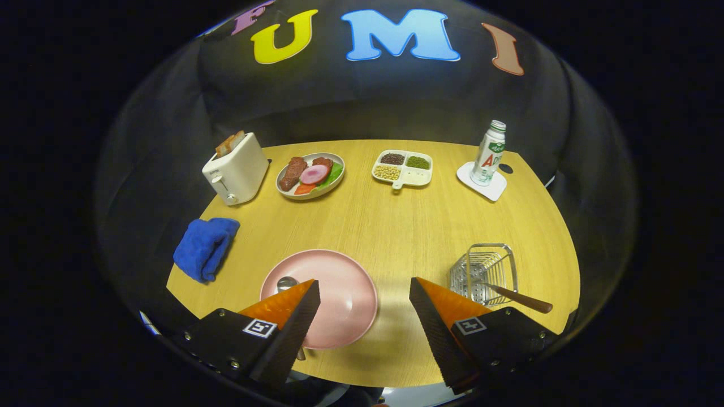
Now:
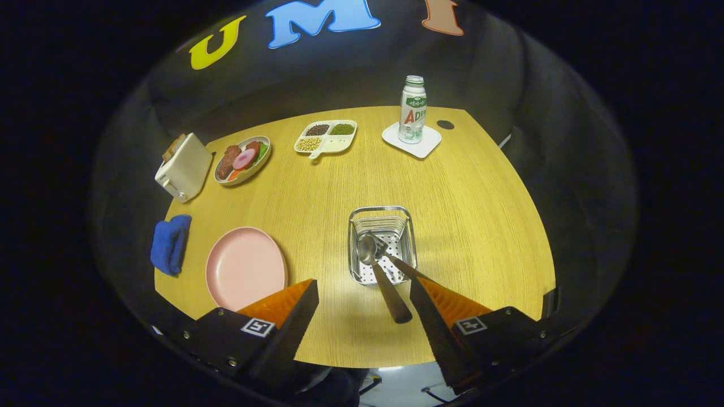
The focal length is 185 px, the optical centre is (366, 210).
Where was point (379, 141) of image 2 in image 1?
[455, 180]
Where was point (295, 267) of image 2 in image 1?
[381, 296]
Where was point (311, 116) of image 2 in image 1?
[384, 142]
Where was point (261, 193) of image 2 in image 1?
[337, 214]
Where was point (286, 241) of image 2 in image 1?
[371, 269]
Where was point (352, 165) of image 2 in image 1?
[433, 201]
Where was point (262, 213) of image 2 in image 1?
[339, 236]
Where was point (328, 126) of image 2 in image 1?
[403, 157]
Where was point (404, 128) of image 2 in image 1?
[480, 170]
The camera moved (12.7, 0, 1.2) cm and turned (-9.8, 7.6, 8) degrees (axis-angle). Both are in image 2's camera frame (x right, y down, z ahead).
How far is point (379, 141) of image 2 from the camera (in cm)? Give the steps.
Same point in image 1: (455, 180)
Lens distortion: too large to triangulate
Estimated depth ~ 45.1 cm
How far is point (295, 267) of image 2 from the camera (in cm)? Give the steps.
Same point in image 1: (381, 296)
Lens distortion: too large to triangulate
Estimated depth ~ 29.3 cm
